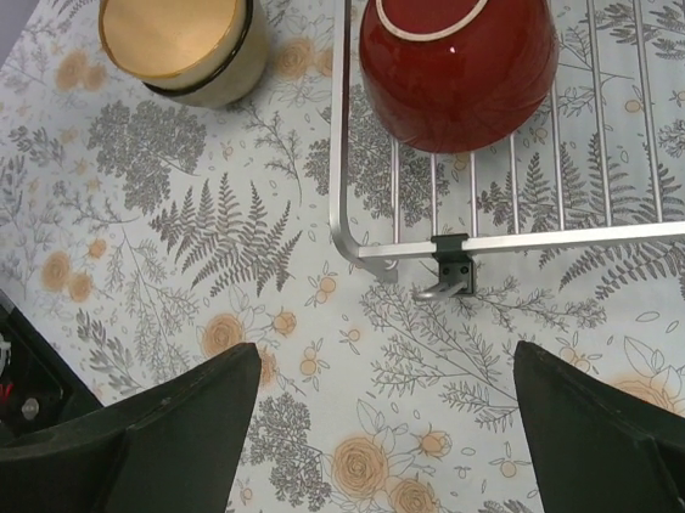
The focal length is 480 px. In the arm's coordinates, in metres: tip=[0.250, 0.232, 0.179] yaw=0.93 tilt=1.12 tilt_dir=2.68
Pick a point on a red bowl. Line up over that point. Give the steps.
Red bowl: at (456, 56)
Going straight down, the gripper lands at: (481, 376)
Offset right in the picture ≈ 0.014 m, ignoring height (the point only appears left of the landing spot because of the viewpoint)
Offset up in the picture ≈ 0.147 m
Picture right, in the arm's axes = (cos(yaw), sin(yaw)) = (cos(0.93), sin(0.93)) = (0.598, 0.802)
Picture up, in the arm's axes = (-sin(yaw), cos(yaw)) = (-0.802, 0.598)
Move = offset right × picture right + offset up × picture up = 0.014 × (0.598, 0.802) + 0.147 × (-0.802, 0.598) = (-0.110, 0.099) m
New position = tip + move = (0.250, 0.232) + (-0.110, 0.099) = (0.140, 0.331) m
Distance to move = √((-0.110)² + 0.099²) = 0.148 m
Lined up before moving (within 0.02 m)? 0.148 ≥ 0.02, so no
